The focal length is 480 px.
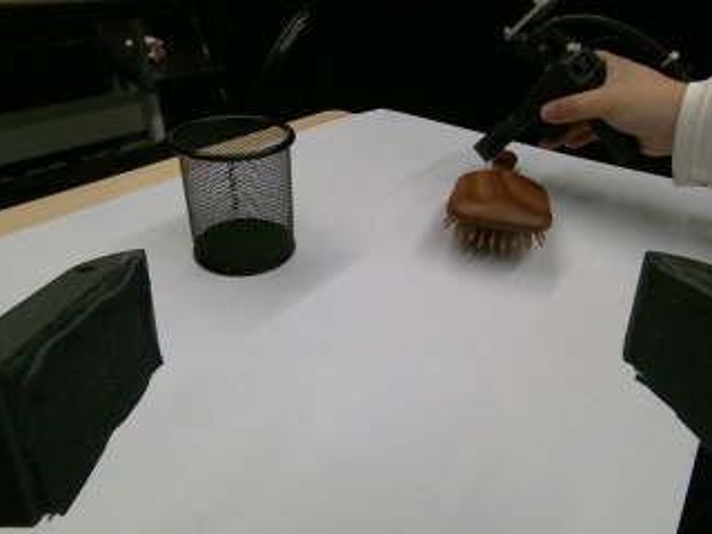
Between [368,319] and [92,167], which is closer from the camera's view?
[368,319]

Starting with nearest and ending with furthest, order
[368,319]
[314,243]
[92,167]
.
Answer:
[368,319], [314,243], [92,167]

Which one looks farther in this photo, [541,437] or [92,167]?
[92,167]

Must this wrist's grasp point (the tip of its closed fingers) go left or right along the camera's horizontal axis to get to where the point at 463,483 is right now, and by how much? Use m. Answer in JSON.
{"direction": "right", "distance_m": 0.042}

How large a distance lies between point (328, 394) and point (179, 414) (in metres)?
0.083

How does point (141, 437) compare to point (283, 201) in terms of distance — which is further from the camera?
point (283, 201)

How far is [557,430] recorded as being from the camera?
26.5cm

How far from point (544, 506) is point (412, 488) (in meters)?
0.063

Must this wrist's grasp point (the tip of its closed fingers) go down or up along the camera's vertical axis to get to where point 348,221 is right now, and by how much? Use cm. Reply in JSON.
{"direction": "up", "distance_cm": 4.4}

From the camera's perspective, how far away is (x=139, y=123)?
1.795 m

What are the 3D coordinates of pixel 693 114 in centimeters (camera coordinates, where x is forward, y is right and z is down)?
(39.2, 27.8, -12.6)

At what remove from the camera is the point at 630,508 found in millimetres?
228

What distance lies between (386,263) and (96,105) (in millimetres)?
1664

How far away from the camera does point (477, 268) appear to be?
39.5 cm

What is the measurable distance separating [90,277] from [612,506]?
250 millimetres

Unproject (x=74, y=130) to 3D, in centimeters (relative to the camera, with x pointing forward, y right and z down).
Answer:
(164.3, -95.8, -46.6)

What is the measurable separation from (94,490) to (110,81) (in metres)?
2.175

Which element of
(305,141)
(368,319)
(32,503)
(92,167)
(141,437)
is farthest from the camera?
(92,167)

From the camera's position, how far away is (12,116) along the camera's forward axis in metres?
1.516

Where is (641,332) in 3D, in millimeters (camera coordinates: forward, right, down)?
(89, 53, 12)

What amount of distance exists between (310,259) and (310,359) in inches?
4.48

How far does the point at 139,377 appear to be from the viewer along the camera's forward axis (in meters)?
0.088

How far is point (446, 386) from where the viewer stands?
28.9 centimetres

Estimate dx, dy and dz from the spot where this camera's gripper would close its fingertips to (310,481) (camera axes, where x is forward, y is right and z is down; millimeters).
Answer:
(124, -33, 103)

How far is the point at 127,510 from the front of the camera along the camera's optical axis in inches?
8.66

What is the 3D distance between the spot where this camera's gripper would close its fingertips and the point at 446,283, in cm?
27.2

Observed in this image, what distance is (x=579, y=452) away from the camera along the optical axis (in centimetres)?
25.3
